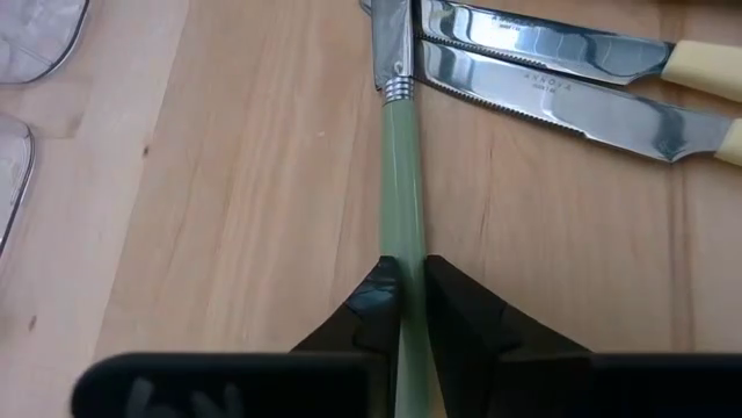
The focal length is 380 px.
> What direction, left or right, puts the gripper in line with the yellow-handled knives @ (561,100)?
right
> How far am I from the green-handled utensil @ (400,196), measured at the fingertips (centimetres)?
2.7 cm
